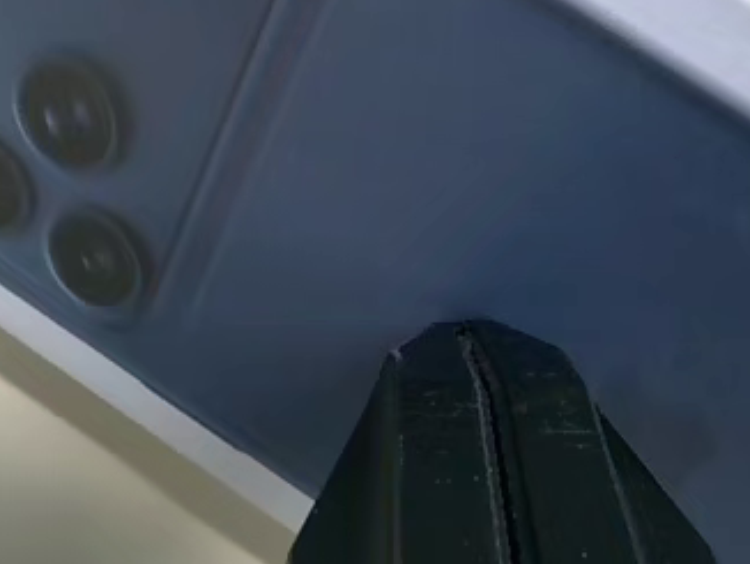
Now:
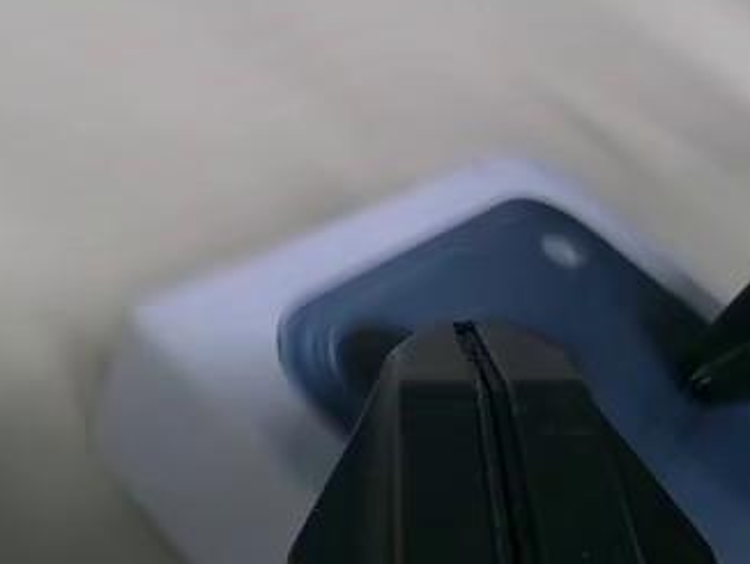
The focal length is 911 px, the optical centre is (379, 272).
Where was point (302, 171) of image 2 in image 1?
hidden
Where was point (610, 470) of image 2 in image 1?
on the gripper
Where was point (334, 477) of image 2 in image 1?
on the gripper
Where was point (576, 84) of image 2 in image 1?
hidden
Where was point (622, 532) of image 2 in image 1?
on the gripper
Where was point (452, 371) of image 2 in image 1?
on the gripper
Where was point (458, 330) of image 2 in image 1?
on the gripper
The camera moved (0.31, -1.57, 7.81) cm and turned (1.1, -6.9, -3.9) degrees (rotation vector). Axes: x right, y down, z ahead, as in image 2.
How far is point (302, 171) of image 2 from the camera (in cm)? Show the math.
In image 1: hidden, so can't triangulate
Depth by eye ≈ 18.7 cm
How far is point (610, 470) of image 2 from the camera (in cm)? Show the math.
In image 1: it moves with the camera, so can't triangulate
Depth by eye ≈ 6.8 cm
